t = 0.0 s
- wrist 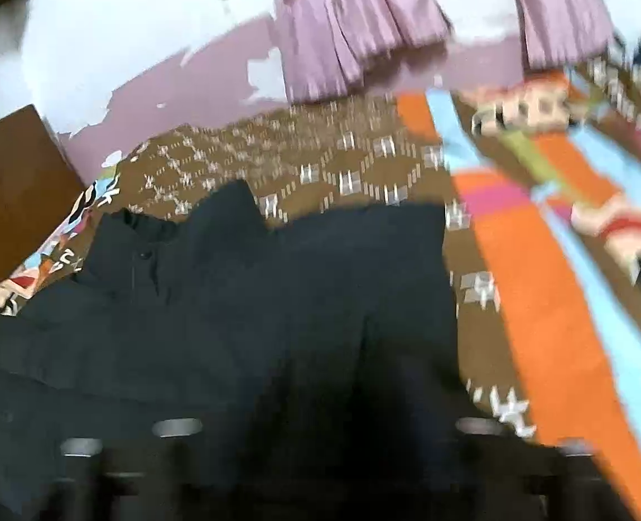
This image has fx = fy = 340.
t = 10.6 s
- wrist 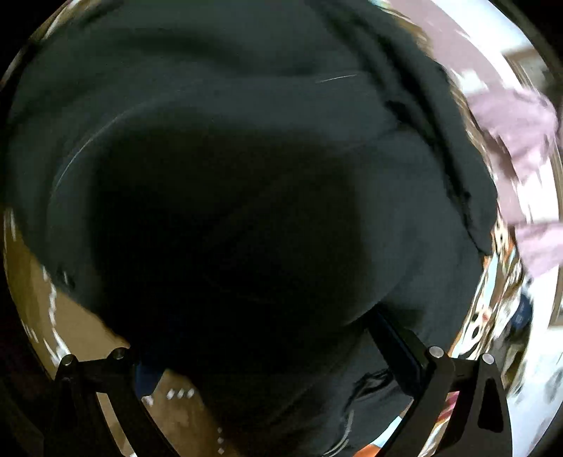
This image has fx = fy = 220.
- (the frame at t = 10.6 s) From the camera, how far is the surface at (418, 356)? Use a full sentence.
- From the look of it, the surface at (418, 356) is 69 millimetres from the camera.
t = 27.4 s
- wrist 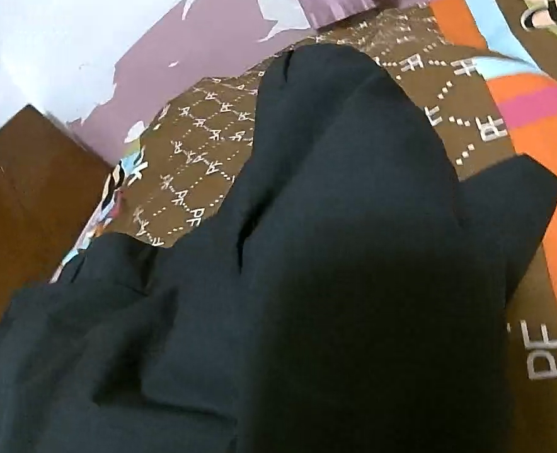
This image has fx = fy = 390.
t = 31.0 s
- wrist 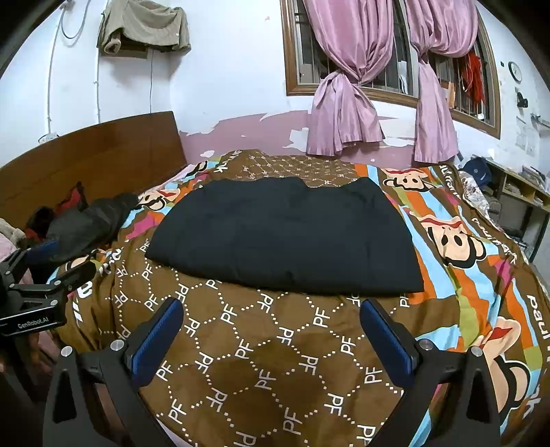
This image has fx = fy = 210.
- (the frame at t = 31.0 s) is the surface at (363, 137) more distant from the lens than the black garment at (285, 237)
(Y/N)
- Y.
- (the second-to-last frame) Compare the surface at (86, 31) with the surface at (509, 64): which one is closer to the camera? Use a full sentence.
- Between the surface at (86, 31) and the surface at (509, 64), the lens is nearest to the surface at (509, 64).
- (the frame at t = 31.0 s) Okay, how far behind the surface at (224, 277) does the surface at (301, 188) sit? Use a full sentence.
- With the surface at (224, 277) set to zero depth, the surface at (301, 188) sits at 100 millimetres.
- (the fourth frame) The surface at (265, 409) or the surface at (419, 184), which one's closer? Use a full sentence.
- When the surface at (419, 184) and the surface at (265, 409) are compared by distance to the camera, the closer is the surface at (265, 409).
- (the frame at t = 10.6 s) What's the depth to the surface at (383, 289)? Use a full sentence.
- The z-distance from the camera to the surface at (383, 289) is 117 millimetres.
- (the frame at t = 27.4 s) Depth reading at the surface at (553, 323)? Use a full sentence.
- The surface at (553, 323) is at a depth of 150 millimetres.
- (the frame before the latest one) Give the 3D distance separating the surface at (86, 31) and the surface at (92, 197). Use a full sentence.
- Taking depth into account, the surface at (86, 31) and the surface at (92, 197) are 586 millimetres apart.
